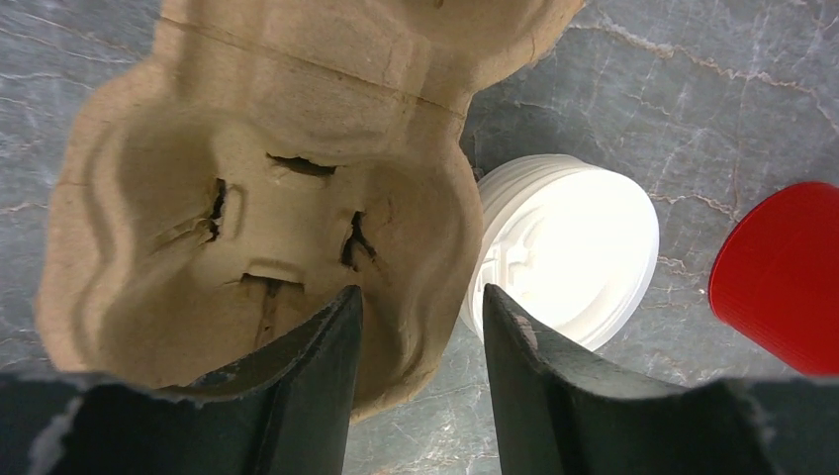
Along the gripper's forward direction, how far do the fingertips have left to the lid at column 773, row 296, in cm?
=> 4.2 centimeters from the fingertips.
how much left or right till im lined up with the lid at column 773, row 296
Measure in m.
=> 0.193 meters to the right or so.
